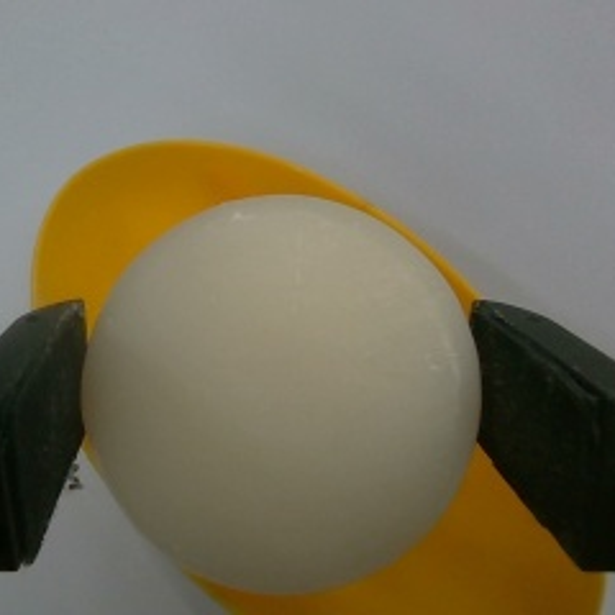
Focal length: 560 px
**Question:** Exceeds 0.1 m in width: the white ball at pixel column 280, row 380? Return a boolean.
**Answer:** false

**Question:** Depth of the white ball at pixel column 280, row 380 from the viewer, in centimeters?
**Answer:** 7.8

